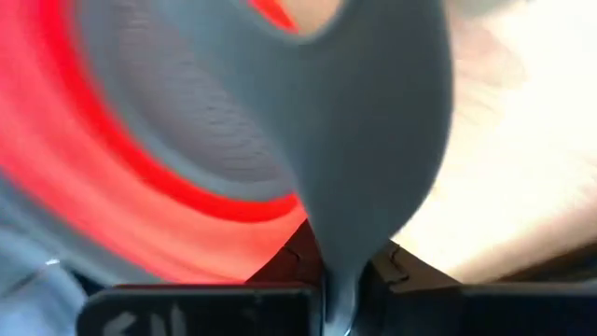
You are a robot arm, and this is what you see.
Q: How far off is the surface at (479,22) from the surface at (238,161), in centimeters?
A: 12.8 cm
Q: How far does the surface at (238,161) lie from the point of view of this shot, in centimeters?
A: 16.4 cm
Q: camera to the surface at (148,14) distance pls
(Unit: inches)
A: 5.3 in
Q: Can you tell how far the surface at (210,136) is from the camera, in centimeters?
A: 16.0 cm
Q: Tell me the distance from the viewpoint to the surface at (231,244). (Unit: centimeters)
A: 17.6 cm
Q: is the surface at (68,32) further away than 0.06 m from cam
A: yes
